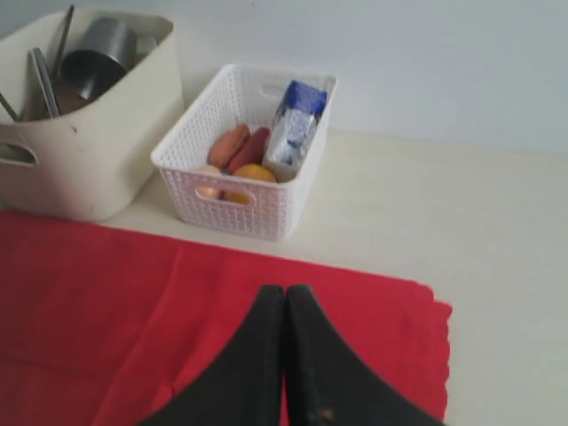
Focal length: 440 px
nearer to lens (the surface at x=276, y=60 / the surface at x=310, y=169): surface at x=310, y=169
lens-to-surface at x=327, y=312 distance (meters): 0.38
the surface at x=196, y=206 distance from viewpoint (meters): 0.45
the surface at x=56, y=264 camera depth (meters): 0.43
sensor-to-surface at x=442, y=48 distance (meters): 0.49
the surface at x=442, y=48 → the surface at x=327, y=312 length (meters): 0.32
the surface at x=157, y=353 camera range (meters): 0.36
